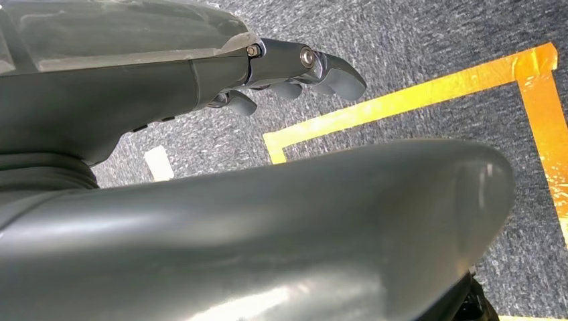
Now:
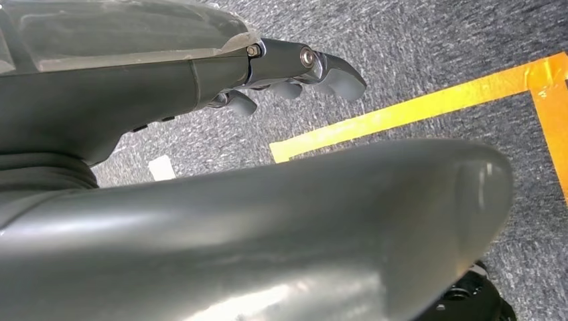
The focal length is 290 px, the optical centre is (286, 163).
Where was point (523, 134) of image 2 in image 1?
[510, 124]
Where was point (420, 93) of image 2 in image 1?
[410, 83]
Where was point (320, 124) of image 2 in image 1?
[312, 115]
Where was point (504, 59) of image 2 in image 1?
[493, 50]
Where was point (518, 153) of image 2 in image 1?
[505, 143]
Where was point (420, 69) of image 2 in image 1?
[410, 59]
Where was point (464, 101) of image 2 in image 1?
[453, 92]
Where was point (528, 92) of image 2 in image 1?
[516, 82]
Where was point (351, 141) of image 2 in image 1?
[343, 131]
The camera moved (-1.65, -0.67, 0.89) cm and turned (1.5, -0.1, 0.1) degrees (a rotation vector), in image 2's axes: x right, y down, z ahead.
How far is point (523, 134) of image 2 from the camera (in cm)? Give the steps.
Match in image 1: (510, 124)
Lens distortion: small
With the camera's turn undone = (510, 124) rotated by (-1.5, 0.1, -0.1) degrees = (510, 131)
Parallax in x = 510 − 523 = -13 px
Pixels from centre = 510 − 286 = 224 px
Depth = (focal length × move right − pixels from centre × move ahead) / parallax = (290 × (-1.65) − 224 × 0.89) / (-13) = (-478.5 − 199.36) / (-13) = -677.86 / (-13) = 52.1 cm
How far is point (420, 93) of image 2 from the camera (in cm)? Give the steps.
Match in image 1: (410, 83)
Lens distortion: small
With the camera's turn undone = (410, 83) rotated by (-1.5, 0.1, -0.1) degrees = (410, 91)
Parallax in x = 410 − 420 = -10 px
Pixels from centre = 410 − 286 = 124 px
Depth = (focal length × move right − pixels from centre × move ahead) / parallax = (290 × (-1.65) − 124 × 0.89) / (-10) = (-478.5 − 110.36) / (-10) = -588.86 / (-10) = 58.9 cm
